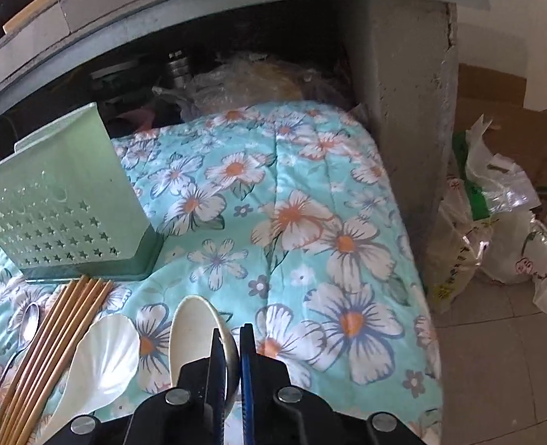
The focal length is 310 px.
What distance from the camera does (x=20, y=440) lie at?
130mm

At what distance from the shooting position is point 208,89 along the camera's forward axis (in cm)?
51.2

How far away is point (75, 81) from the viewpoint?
0.743 metres

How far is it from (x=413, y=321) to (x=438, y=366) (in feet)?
0.134

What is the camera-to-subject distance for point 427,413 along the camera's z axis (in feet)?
0.456

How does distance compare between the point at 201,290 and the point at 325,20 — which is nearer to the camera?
the point at 201,290

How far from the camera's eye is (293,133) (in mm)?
367

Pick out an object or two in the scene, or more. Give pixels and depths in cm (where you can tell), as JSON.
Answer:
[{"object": "white ceramic spoon", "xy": [196, 332]}, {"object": "concrete pillar", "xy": [407, 123], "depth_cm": 43.2}]

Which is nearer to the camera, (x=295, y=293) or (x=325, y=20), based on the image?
(x=295, y=293)

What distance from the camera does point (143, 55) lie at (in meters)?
0.743

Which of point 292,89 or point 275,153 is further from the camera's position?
point 292,89

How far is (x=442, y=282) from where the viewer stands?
63.7 centimetres

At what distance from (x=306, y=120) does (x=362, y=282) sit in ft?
0.856

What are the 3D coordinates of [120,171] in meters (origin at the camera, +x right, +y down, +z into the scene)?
(-0.123, -0.045, 0.226)

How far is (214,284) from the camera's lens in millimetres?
217

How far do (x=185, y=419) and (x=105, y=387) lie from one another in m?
0.151

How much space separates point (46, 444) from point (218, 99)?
1.810 ft

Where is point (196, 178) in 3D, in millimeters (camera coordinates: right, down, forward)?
(-83, -50, 325)
